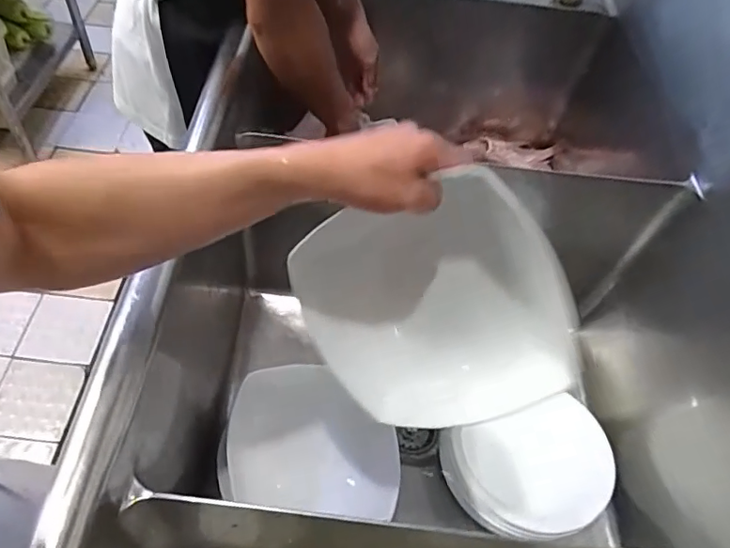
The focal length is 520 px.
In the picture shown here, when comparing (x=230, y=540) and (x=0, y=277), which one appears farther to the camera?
(x=230, y=540)

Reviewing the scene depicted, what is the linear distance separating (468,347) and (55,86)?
209.8cm

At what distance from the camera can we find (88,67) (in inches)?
77.29

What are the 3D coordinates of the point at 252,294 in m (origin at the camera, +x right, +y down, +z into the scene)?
(-0.205, 0.038, 0.927)

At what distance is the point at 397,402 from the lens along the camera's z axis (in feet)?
1.639

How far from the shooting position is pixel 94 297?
1370 millimetres

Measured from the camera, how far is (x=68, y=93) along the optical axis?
6.420 ft

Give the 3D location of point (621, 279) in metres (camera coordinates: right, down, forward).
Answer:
(0.398, 0.010, 0.845)

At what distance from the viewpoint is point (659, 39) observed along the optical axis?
884 mm

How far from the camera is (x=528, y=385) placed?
1.496 ft

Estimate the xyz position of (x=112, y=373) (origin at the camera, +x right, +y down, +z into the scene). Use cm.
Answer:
(-20.2, 8.0, 40.1)

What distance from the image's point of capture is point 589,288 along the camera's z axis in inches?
34.58

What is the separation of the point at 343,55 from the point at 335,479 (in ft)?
2.322

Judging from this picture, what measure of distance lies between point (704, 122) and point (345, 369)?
59.3cm

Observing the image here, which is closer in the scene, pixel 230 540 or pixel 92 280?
pixel 92 280

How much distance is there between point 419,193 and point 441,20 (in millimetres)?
761

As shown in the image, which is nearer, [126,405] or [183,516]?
[126,405]

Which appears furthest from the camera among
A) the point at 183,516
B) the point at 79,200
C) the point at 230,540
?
the point at 230,540

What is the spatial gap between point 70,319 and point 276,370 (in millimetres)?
909

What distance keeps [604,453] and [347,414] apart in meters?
0.353

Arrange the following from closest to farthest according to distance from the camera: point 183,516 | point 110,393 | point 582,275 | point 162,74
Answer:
1. point 110,393
2. point 183,516
3. point 162,74
4. point 582,275

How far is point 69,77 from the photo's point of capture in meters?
1.945

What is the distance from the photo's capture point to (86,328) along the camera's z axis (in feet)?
4.384
